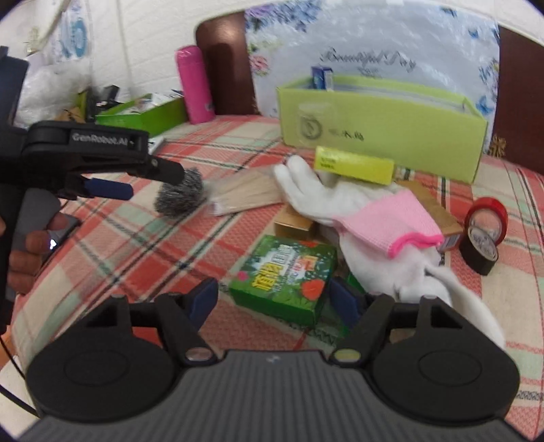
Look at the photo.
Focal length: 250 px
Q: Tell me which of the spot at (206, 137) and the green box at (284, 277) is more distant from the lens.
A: Looks like the spot at (206, 137).
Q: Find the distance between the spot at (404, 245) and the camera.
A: Roughly 5.3 inches.
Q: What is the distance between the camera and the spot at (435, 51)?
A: Depth: 11.0 inches.
